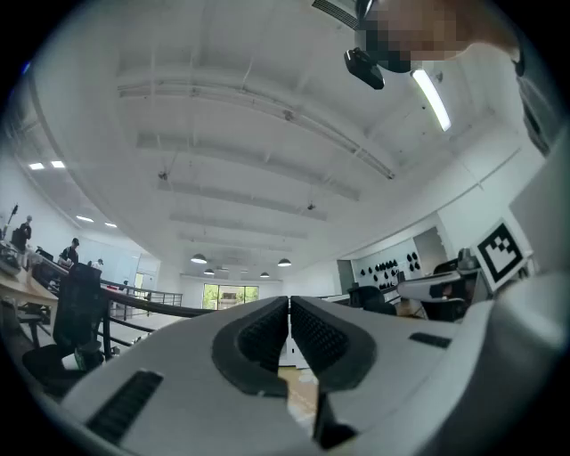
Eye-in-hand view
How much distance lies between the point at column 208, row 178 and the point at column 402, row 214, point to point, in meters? 4.78
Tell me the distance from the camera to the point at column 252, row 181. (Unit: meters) 3.25
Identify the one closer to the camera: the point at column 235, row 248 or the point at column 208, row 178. point at column 208, row 178
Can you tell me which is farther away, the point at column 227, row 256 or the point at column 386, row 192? point at column 227, row 256
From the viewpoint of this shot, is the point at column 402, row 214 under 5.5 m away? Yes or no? yes
